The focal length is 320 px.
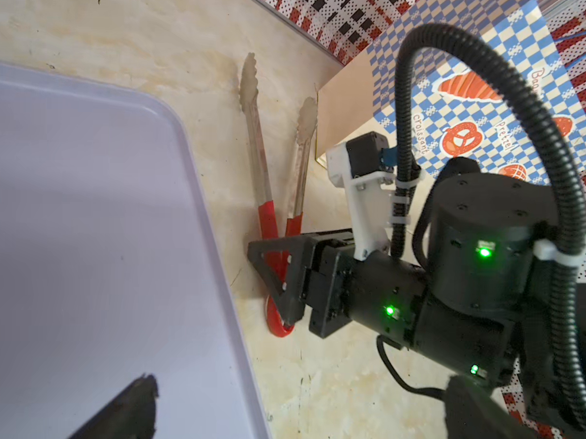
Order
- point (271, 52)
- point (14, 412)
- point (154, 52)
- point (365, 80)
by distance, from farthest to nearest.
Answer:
point (271, 52), point (365, 80), point (154, 52), point (14, 412)

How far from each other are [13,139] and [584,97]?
0.85 metres

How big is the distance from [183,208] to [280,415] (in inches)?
7.15

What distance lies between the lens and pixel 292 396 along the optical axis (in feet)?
0.96

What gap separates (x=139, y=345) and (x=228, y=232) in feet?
0.39

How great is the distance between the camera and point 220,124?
35.3 cm

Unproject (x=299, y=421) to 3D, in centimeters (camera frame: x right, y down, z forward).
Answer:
(0.6, 16.4, 28.8)

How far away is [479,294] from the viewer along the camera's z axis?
0.17m

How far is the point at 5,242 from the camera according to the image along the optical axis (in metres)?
0.19

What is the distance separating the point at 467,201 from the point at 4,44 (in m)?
0.32

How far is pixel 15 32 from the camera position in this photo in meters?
0.24

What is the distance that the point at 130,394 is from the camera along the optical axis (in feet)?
0.28

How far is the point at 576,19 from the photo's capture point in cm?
62.3

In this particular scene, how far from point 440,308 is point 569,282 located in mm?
71

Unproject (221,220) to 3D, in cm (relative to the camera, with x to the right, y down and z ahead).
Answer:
(-6.6, 0.0, 30.9)

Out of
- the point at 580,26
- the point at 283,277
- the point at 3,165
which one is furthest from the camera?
the point at 580,26

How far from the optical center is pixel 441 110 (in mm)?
372

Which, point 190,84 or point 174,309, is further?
point 190,84

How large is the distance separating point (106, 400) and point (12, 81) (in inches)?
8.11

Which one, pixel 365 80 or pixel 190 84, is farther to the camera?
pixel 365 80

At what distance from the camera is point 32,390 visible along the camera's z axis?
179 millimetres

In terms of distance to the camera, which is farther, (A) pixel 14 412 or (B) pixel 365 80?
(B) pixel 365 80

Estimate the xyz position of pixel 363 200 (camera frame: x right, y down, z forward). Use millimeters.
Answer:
(56, -14, 254)
